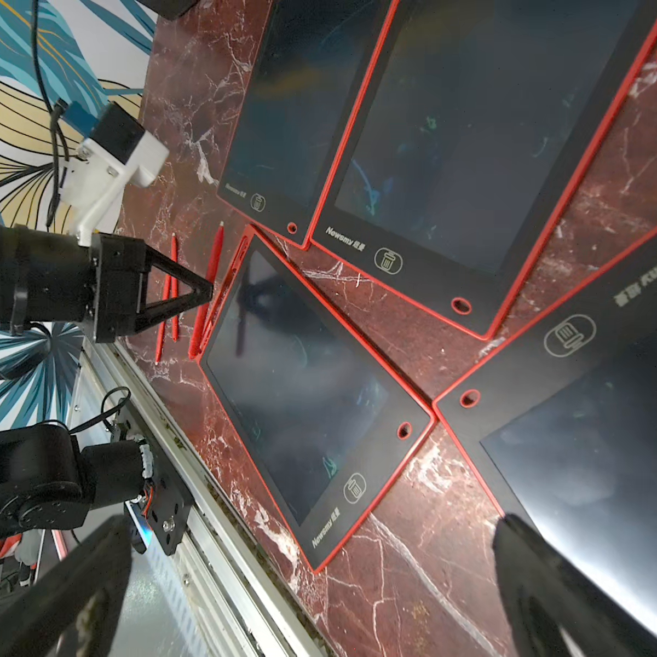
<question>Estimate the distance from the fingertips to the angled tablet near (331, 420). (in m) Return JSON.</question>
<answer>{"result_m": 0.158}</answer>
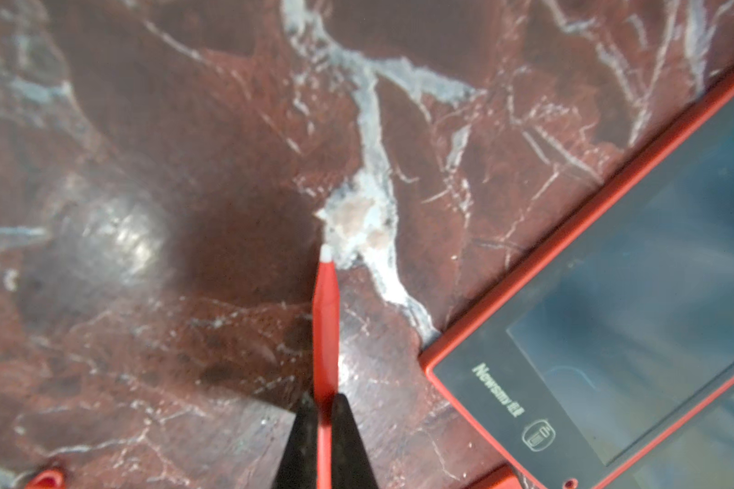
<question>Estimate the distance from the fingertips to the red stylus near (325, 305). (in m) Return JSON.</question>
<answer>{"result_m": 0.036}</answer>
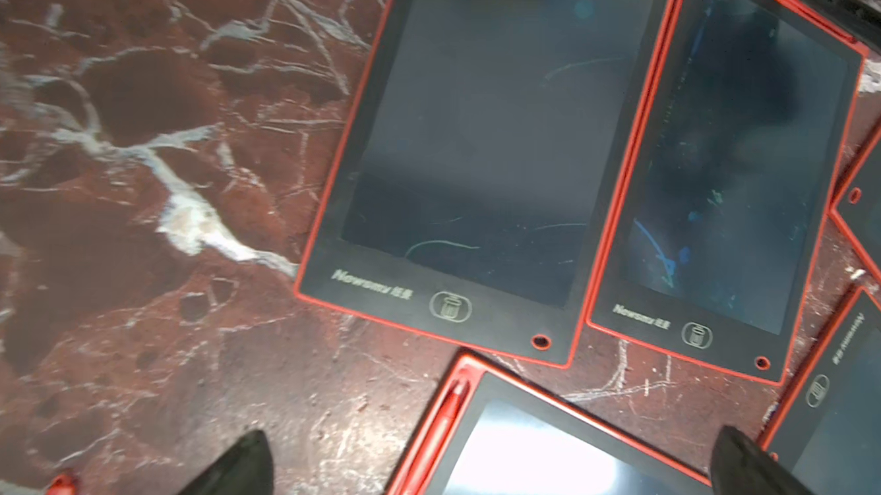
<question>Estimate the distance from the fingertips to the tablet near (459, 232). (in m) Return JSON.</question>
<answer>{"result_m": 0.129}</answer>
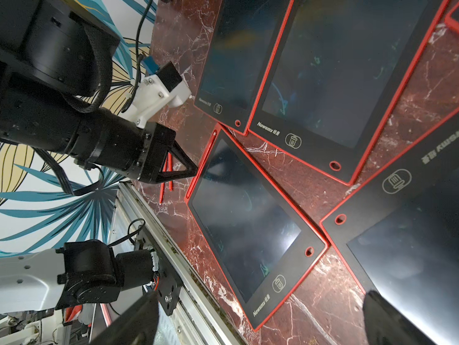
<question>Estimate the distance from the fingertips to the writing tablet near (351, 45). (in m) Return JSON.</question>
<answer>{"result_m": 0.205}</answer>
